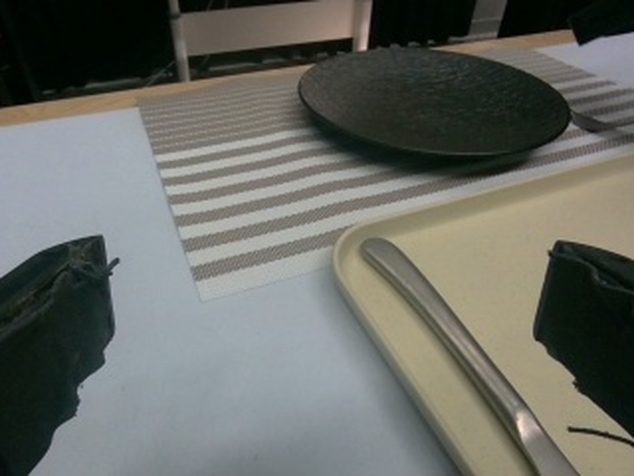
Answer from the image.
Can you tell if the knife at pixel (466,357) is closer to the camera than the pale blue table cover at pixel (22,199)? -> Yes
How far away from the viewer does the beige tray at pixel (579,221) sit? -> Approx. 26 centimeters
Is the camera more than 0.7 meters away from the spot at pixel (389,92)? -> No
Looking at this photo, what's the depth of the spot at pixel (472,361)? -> Approx. 18 centimeters
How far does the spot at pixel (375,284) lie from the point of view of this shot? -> Approx. 21 centimeters
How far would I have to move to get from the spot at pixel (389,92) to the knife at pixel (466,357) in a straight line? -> Approx. 27 centimeters
